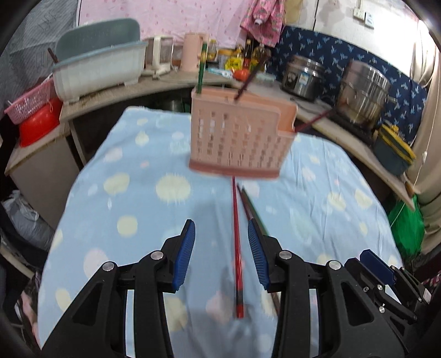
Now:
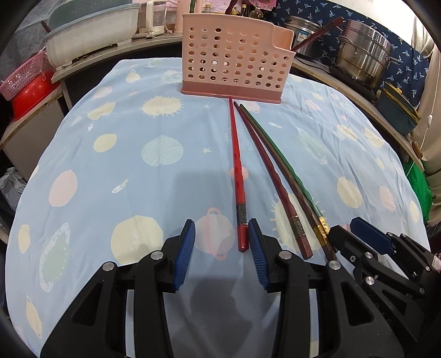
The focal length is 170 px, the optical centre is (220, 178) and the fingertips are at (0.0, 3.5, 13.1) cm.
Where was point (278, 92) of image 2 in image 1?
[277, 170]
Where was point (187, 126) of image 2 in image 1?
[197, 216]
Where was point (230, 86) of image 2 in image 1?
[234, 167]
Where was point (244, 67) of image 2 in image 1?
[248, 150]
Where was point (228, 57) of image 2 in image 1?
[234, 142]
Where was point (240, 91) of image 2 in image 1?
[243, 171]
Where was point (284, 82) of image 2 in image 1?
[283, 161]
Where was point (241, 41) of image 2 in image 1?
[247, 127]
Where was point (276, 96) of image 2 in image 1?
[274, 173]
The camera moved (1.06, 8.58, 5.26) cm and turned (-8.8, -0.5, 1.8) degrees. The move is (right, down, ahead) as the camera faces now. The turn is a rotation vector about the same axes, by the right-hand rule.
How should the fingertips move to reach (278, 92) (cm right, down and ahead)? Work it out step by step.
Match in image 1: (277, 170)
Lens distortion: too large to triangulate
Depth ≈ 26.7 cm
Right of the camera ≈ 10.5 cm
Down from the camera ≈ -15.7 cm
From the fingertips = (right, down, depth) − fingertips = (10.5, -15.7, 26.7) − (0.0, 3.5, 13.1) = (10.5, -19.2, 13.6) cm
Between the fingers? no
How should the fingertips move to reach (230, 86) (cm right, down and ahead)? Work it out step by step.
Match in image 1: (234, 167)
Lens distortion: too large to triangulate
Depth ≈ 25.6 cm
Right of the camera ≈ 1.6 cm
Down from the camera ≈ -15.5 cm
From the fingertips = (right, down, depth) − fingertips = (1.6, -15.5, 25.6) − (0.0, 3.5, 13.1) = (1.6, -19.0, 12.5) cm
Between the fingers? no
